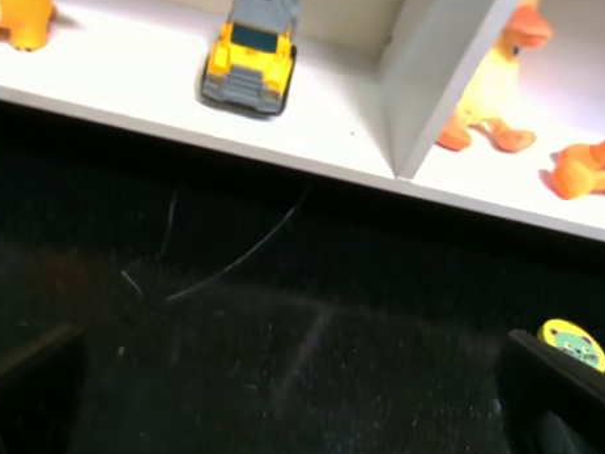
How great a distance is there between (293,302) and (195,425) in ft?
0.375

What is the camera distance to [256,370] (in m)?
0.279

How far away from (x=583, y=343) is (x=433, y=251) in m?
0.141

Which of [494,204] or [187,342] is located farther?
[494,204]

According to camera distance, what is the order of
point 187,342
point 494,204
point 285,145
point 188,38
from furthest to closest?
point 188,38
point 494,204
point 285,145
point 187,342

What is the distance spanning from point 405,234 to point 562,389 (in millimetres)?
341

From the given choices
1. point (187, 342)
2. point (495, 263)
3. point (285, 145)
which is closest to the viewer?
point (187, 342)

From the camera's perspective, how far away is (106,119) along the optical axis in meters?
0.277

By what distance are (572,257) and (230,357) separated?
1.248 ft

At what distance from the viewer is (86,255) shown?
0.301 m

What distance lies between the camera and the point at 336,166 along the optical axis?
0.302 m

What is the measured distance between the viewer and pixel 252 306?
12.30 inches

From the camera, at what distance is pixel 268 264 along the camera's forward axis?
34.4 cm

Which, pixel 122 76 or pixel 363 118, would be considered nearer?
pixel 122 76

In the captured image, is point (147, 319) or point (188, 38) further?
point (188, 38)

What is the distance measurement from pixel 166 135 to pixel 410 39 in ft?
0.707

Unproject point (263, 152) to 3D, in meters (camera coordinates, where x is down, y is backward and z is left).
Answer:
(-0.052, -0.295, 0.028)

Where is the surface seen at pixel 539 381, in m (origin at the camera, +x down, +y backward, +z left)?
(0.030, -0.086, -0.046)

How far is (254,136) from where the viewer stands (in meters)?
0.297

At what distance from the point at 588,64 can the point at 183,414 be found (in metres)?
0.440

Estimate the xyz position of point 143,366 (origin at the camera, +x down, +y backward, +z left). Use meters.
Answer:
(0.088, -0.258, 0.100)

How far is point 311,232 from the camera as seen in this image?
1.256ft

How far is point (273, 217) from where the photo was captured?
38.3 cm
